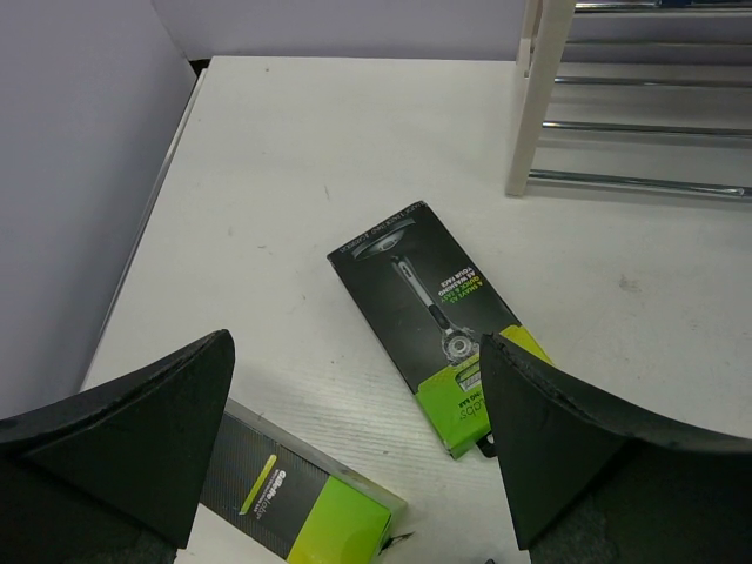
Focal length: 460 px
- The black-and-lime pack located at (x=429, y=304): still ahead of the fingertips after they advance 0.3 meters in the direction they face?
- no
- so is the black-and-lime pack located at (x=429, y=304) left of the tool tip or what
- no
